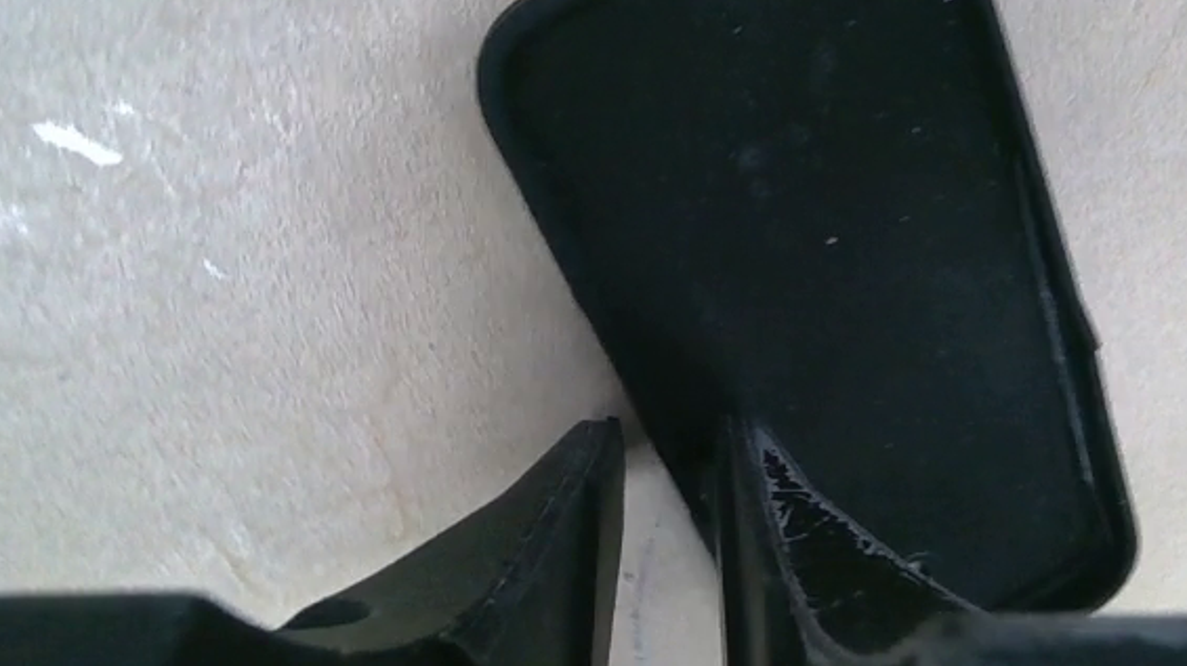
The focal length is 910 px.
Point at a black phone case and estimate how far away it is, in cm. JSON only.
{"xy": [746, 87], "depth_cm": 13.8}
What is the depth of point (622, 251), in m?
0.141
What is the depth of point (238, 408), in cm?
13.4
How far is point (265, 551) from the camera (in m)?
0.142
